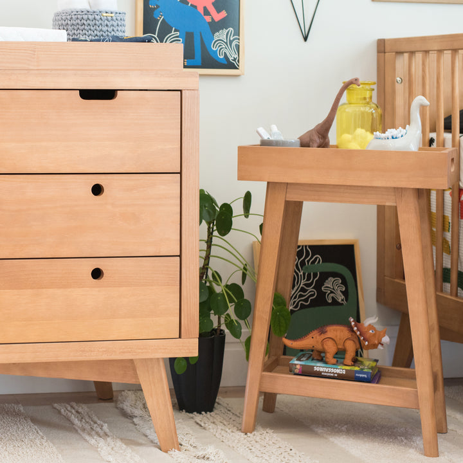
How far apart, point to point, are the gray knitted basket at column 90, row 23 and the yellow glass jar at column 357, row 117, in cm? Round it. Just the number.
63
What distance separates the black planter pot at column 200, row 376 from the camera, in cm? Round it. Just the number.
224
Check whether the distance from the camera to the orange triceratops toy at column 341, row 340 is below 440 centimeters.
Yes
